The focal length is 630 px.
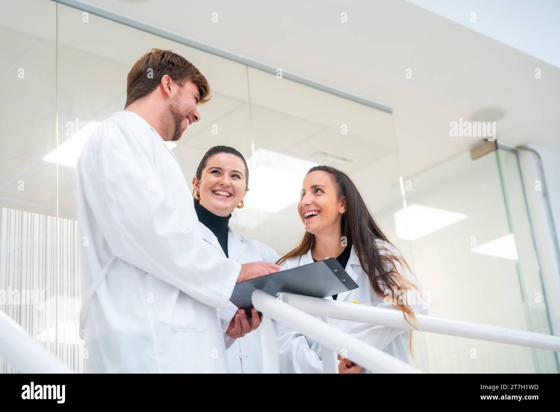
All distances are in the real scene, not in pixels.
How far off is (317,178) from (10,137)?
1402 millimetres

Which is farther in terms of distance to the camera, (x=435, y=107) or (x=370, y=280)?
(x=435, y=107)

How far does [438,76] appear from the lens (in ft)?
14.2

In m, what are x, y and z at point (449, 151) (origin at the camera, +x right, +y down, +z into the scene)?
(1.47, -0.47, 5.43)

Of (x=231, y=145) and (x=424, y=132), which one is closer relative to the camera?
(x=231, y=145)

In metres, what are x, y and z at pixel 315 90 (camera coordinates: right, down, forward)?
(0.24, -0.79, 4.28)

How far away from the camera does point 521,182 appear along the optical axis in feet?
17.9

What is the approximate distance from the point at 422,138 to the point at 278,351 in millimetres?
3375

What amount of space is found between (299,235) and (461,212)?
2.32 meters

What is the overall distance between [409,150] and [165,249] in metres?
4.13

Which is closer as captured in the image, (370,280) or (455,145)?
(370,280)

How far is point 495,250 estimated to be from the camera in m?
5.23

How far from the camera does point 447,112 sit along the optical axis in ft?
15.8

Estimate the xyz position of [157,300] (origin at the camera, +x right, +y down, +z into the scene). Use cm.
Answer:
(-29, 22, 148)

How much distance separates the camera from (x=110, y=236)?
152cm

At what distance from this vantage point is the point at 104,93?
321 cm

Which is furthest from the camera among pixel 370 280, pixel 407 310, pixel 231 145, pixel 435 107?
pixel 435 107

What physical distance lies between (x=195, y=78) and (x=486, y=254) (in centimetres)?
392

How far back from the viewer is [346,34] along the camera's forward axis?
3.80 meters

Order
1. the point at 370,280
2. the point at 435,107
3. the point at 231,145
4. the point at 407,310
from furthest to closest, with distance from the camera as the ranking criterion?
1. the point at 435,107
2. the point at 231,145
3. the point at 370,280
4. the point at 407,310

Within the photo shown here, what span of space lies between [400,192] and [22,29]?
2.56m

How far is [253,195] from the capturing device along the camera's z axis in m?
3.58

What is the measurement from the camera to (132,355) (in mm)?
1418
